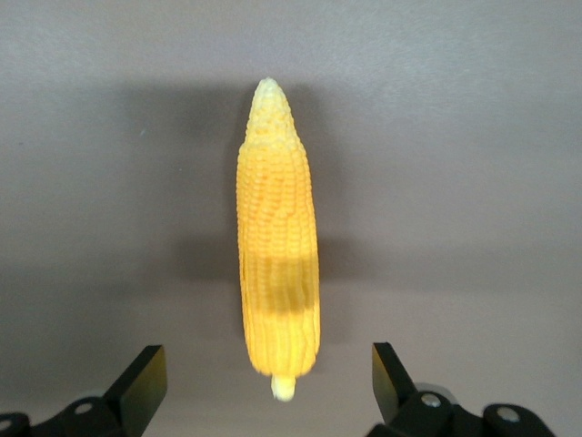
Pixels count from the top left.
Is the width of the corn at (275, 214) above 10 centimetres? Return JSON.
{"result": false}
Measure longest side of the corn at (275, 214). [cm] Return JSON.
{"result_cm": 20.3}
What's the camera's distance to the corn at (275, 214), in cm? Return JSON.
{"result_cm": 18.7}
